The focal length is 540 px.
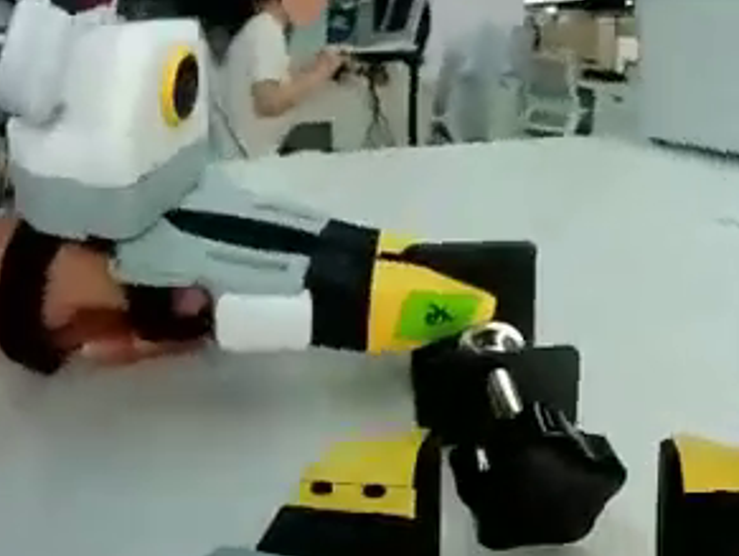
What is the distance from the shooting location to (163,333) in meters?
0.176

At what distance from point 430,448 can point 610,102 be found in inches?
120.24

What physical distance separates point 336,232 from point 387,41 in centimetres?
172.9

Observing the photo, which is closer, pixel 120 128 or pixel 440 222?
pixel 120 128

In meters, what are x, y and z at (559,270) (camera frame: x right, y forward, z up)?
(0.108, 0.294, 0.003)

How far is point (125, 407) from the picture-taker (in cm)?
19.1

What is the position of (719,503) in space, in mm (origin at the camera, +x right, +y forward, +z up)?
(52, 68, -40)

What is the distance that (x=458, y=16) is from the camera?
12.464ft

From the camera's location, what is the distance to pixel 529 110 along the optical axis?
3304 millimetres

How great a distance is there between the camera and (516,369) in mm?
145

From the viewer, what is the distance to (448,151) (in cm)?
68.8

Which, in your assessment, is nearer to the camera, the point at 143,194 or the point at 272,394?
the point at 143,194

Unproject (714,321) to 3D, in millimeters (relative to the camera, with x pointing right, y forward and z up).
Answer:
(160, 217, -26)

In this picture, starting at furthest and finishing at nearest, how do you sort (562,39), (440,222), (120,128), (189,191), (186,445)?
1. (562,39)
2. (440,222)
3. (189,191)
4. (186,445)
5. (120,128)

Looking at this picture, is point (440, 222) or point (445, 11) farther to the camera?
point (445, 11)

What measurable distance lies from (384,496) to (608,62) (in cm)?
401.2

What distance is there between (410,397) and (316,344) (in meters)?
0.045

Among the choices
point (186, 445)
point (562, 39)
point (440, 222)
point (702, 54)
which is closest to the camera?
point (186, 445)

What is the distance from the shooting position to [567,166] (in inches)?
22.68

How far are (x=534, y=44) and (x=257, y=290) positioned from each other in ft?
12.707

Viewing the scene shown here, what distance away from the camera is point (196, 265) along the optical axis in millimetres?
163

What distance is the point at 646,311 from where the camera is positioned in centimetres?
23.6

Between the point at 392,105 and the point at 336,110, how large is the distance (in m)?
0.227
